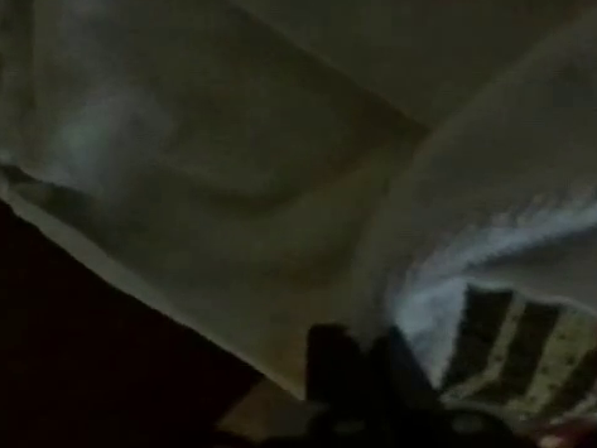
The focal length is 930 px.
* **the surface at [462, 427]–the surface at [480, 239] distance:** 1.8 inches
* **further back: the surface at [140, 360] or the surface at [480, 239]:** the surface at [140, 360]
* **the surface at [107, 430] depth estimate:** 20.2 inches
* **farther of the surface at [388, 336] and the surface at [462, 427]:** the surface at [388, 336]
* **the surface at [491, 196] camera range:** 6.7 inches
* **the surface at [419, 391] depth:** 5.6 inches
